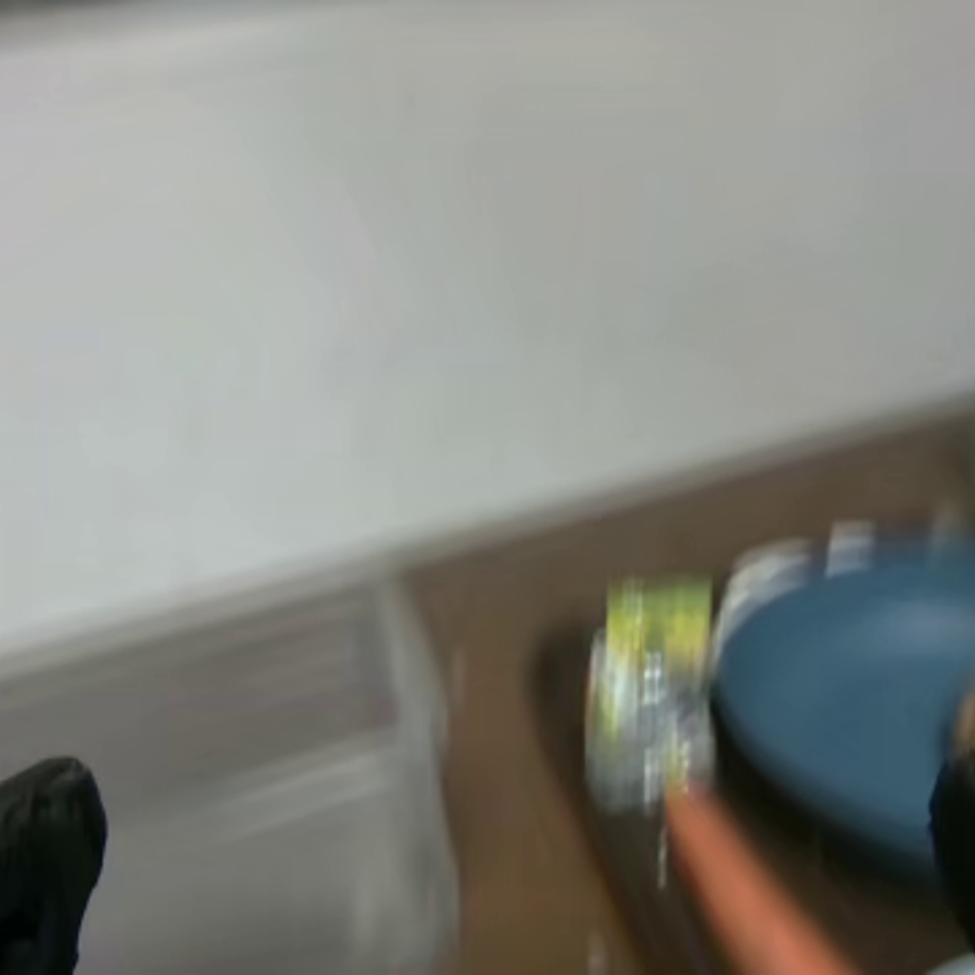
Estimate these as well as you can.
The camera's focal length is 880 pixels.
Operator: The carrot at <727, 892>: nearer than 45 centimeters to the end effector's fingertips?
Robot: yes
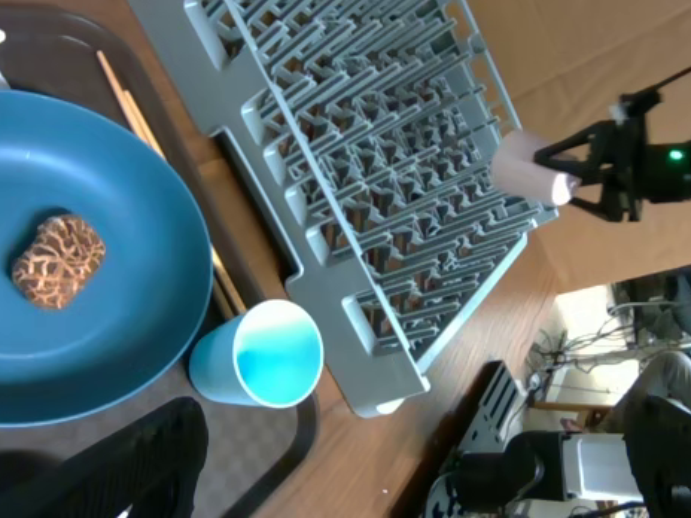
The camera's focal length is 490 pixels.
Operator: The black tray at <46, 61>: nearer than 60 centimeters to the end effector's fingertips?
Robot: yes
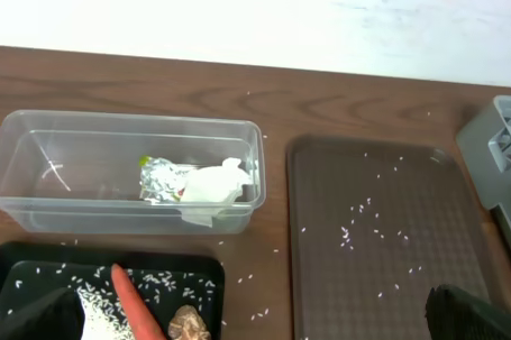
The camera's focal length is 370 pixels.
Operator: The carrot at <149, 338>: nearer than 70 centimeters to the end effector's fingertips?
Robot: yes
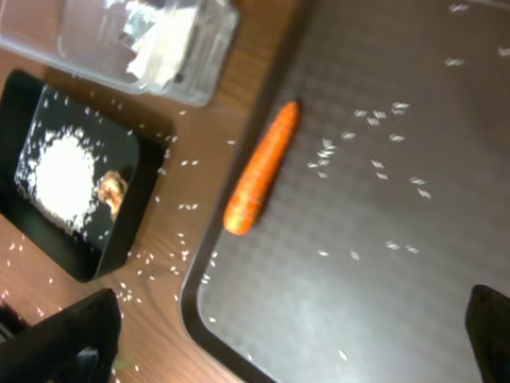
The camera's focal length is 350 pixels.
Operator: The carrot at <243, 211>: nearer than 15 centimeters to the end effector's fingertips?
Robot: no
